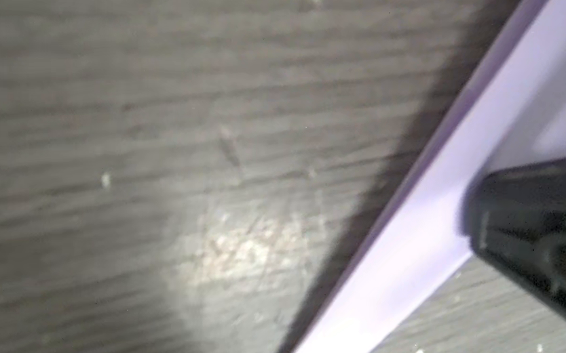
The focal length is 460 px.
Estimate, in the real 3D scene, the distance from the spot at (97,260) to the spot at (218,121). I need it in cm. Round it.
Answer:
3 cm.
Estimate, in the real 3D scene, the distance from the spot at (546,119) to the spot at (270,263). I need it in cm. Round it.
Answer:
7 cm.
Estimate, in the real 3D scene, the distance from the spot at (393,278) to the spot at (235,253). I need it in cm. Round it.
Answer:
4 cm.
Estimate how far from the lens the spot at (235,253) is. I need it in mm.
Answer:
77 mm.
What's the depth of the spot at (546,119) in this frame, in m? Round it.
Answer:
0.10 m.
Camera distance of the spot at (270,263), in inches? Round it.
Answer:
3 in.
